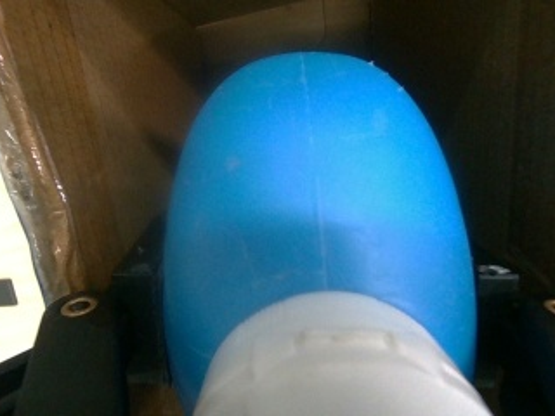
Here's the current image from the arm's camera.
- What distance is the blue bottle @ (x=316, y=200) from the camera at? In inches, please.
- 2.8 inches
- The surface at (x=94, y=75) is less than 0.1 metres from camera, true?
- yes
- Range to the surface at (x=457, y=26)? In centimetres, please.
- 11.2 centimetres
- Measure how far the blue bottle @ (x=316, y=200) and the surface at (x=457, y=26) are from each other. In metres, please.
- 0.079 metres
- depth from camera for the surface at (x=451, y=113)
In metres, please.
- 0.104 metres
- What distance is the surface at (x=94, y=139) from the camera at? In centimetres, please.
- 8.2 centimetres
